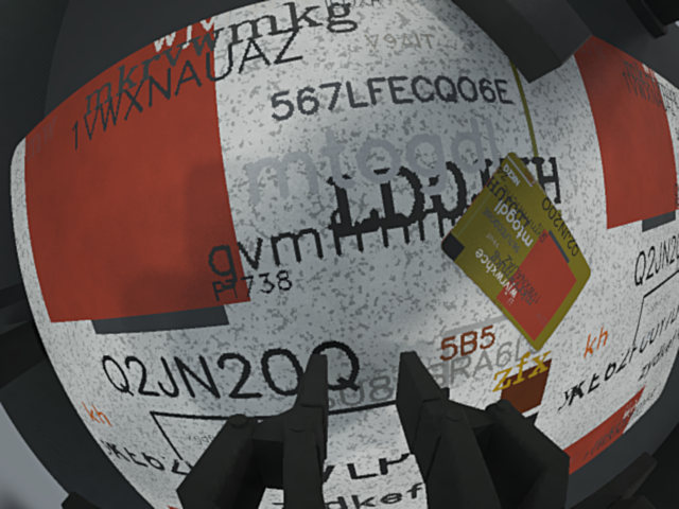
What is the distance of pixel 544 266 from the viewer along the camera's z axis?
10.0 cm

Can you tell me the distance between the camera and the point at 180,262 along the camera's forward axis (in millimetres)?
97

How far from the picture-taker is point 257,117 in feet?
0.289

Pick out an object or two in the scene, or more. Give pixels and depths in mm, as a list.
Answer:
- card (520, 251): 99 mm

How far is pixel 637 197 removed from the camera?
96 millimetres

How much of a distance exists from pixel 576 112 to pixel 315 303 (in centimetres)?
16.1

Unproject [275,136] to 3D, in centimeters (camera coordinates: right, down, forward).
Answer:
(-2.3, -4.3, 9.0)

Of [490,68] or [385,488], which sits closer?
[490,68]

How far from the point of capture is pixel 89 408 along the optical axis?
4.42 inches

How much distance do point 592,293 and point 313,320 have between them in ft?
0.502

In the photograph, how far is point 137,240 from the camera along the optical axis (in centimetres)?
9.4

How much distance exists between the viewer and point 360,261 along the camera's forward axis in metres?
0.098

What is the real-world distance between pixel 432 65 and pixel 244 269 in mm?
110

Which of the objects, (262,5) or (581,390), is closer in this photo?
(262,5)

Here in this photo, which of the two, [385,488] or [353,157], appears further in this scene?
[385,488]

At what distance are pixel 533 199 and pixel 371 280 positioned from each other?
0.079 meters

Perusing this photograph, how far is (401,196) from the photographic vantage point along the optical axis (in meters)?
0.095

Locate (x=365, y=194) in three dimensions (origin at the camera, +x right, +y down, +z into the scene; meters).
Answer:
(0.009, -0.021, 0.094)
